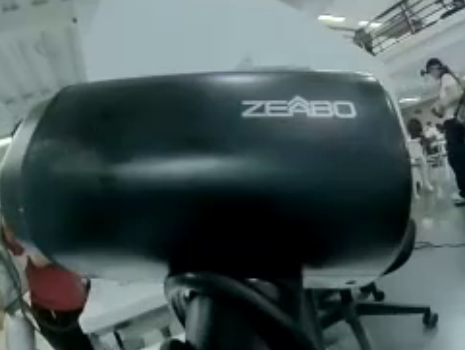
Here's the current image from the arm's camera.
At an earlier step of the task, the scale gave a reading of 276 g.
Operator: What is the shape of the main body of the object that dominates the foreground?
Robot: Roughly cylindrical
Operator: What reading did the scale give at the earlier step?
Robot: The scale gave a reading of 276 g.
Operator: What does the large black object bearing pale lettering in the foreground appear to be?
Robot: A hair dryer
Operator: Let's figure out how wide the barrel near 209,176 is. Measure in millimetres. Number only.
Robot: 65
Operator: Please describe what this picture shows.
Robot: A black hair dryer marked ZEABO fills the foreground of a bright indoor space, with a wheeled chair base, white furniture and a standing person visible behind it.
